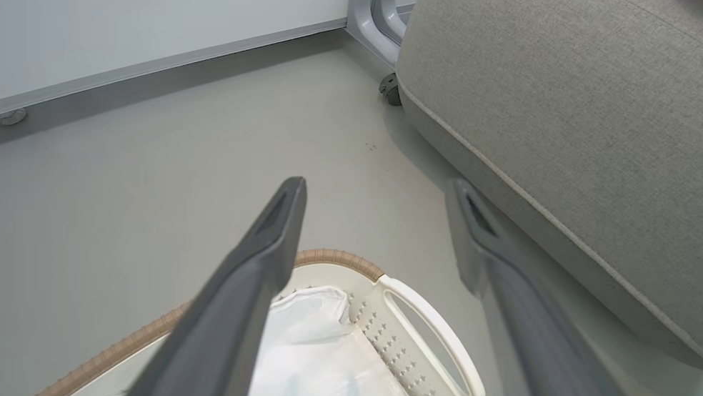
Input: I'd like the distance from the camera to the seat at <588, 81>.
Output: About 29.9 cm from the camera.
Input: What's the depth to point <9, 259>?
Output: Close to 39.5 cm.
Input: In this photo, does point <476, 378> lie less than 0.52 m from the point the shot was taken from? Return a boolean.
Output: true
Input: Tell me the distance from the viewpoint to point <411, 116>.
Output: The camera is 51.6 cm from point <411, 116>.
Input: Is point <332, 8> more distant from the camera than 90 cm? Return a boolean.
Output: false
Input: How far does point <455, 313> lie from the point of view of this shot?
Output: Roughly 43.5 cm.
